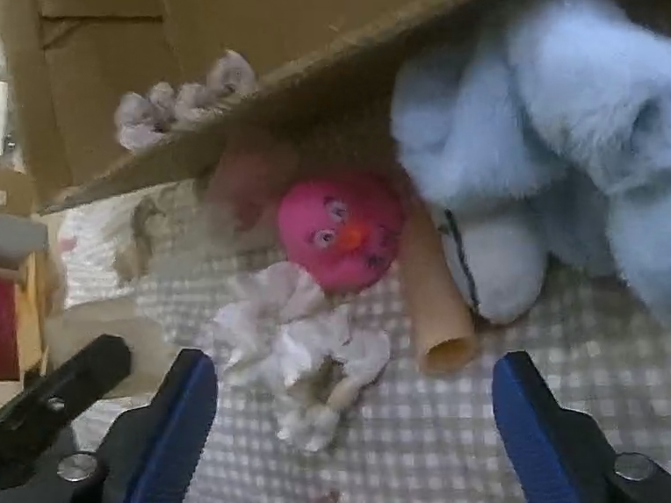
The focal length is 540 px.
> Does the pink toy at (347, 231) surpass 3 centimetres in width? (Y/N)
Y
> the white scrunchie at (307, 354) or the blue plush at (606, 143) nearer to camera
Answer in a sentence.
Looking at the white scrunchie at (307, 354) and the blue plush at (606, 143), what sits nearer the lens is the blue plush.
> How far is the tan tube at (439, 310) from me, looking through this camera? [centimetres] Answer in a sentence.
The tan tube at (439, 310) has a depth from the camera of 14.9 centimetres.
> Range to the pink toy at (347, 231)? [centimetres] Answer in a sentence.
The range from the camera to the pink toy at (347, 231) is 17.0 centimetres.
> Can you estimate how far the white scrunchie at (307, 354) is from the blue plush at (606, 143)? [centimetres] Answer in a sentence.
The distance separating the blue plush at (606, 143) and the white scrunchie at (307, 354) is roughly 11.2 centimetres.
